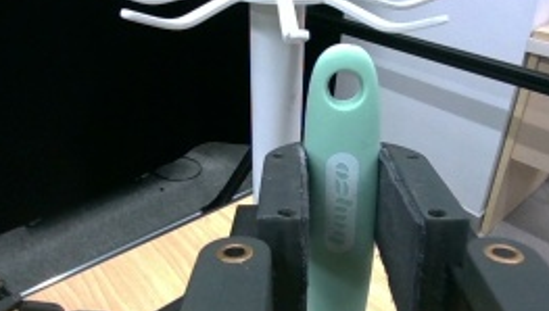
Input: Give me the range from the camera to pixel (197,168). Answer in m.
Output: Its depth is about 2.003 m.
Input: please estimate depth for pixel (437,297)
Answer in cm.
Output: Looks like 7.7 cm.
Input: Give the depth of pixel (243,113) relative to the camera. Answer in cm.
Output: Its depth is about 194.1 cm.
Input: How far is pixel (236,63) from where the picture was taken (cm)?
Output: 180.1 cm from the camera.
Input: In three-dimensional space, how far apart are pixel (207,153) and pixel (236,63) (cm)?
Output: About 49.2 cm.
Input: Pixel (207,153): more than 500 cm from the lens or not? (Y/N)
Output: N
